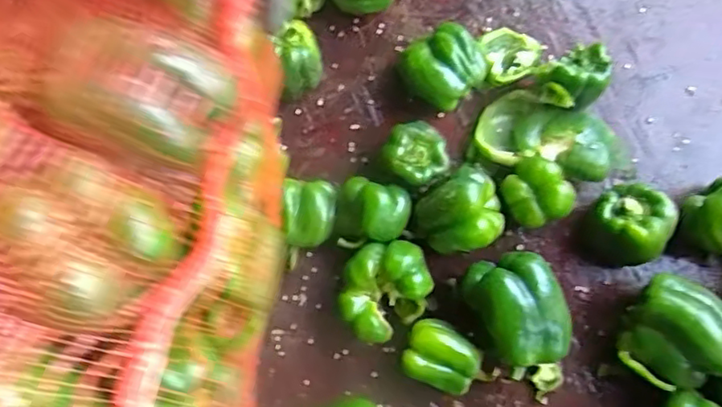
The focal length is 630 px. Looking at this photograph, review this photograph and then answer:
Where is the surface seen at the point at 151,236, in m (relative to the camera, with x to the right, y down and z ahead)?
(-0.095, 0.015, 0.286)

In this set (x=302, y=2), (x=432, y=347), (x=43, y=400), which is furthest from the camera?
(x=302, y=2)

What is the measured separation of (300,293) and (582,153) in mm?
316

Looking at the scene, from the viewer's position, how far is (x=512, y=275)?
57.1cm

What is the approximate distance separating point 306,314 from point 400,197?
153mm

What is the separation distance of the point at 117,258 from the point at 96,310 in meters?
0.023

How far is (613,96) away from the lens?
0.673 meters

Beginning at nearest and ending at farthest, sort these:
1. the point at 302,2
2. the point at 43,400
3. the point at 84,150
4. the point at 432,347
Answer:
1. the point at 43,400
2. the point at 84,150
3. the point at 432,347
4. the point at 302,2

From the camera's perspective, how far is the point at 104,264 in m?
0.272

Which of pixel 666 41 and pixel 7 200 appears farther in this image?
pixel 666 41

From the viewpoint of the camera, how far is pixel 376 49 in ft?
2.253

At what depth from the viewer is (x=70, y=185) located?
0.896 feet

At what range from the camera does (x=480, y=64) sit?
62.4 centimetres

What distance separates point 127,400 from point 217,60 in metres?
0.162

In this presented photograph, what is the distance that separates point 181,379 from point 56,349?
0.200 feet

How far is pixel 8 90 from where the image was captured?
283 mm

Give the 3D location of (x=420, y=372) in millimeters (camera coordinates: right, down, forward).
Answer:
(56, 157, 589)

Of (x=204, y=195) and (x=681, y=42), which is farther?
(x=681, y=42)

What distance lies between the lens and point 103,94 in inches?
11.14

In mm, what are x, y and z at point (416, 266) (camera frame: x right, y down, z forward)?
(52, 59, 589)

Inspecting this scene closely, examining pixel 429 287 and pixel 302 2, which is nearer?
pixel 429 287

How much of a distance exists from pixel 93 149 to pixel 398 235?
1.205 ft

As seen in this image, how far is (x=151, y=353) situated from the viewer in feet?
0.942
